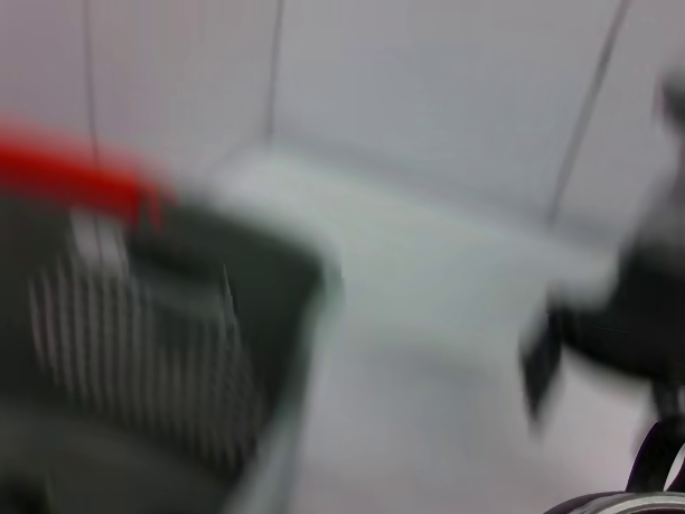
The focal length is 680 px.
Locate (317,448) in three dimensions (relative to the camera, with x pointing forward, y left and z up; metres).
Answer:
(0.491, 0.018, -0.138)

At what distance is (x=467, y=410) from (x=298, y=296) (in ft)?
0.784

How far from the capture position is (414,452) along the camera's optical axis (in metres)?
0.503

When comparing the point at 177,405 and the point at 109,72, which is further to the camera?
the point at 109,72

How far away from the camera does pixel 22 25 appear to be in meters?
0.460

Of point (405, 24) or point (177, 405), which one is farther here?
point (405, 24)

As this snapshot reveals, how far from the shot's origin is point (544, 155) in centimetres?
81.9

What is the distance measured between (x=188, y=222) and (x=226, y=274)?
3.6cm

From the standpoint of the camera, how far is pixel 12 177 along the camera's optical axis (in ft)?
1.307

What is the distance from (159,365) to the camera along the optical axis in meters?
0.434

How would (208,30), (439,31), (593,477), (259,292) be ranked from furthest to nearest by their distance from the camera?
1. (439,31)
2. (208,30)
3. (593,477)
4. (259,292)

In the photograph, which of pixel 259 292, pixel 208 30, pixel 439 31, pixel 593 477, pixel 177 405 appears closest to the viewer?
pixel 259 292

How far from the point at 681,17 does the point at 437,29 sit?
25.1 centimetres

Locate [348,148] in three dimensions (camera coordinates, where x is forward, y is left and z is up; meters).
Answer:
(0.899, -0.008, 0.143)

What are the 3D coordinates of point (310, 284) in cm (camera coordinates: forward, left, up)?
(35.6, 1.7, -1.5)

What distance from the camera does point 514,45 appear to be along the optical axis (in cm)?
77.3

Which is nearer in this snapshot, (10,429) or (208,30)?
(10,429)

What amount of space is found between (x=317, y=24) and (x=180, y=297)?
0.530 m

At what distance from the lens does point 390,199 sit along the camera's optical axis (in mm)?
825

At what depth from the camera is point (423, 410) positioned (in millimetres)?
540

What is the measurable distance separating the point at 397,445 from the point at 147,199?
10.20 inches

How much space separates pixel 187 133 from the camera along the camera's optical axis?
70.7 centimetres

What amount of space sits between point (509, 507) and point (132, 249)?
0.308 m
